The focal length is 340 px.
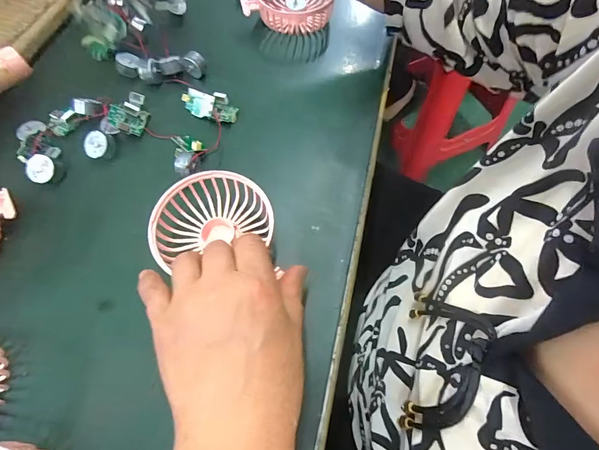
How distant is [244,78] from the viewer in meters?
0.377

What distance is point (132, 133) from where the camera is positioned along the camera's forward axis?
12.70 inches

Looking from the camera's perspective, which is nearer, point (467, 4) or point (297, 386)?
point (297, 386)

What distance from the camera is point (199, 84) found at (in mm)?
366

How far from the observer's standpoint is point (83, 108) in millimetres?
324

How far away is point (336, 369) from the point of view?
0.802 feet

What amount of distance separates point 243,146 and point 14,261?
21.1 cm

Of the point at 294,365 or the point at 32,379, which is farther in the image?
the point at 32,379

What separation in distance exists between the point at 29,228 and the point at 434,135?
97.7 cm

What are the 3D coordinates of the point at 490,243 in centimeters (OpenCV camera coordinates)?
(14.1, 1.3, 25.0)

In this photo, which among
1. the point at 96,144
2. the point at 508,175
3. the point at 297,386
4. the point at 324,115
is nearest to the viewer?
the point at 297,386

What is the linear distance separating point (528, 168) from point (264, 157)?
8.72 inches

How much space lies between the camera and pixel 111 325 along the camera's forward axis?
0.830 feet

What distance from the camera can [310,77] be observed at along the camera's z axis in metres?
0.387

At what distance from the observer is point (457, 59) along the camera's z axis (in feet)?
1.025

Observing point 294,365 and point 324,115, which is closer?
point 294,365

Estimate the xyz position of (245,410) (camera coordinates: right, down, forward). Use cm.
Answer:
(-2.6, 8.9, 16.6)

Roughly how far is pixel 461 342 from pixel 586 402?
0.304 feet

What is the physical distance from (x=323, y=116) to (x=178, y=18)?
0.212m

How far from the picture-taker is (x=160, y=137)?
1.077 ft

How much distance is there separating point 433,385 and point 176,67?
377mm

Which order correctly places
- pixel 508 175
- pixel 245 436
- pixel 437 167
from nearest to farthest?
pixel 245 436, pixel 508 175, pixel 437 167

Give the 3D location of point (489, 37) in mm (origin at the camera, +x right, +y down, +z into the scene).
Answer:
(154, -152, 273)
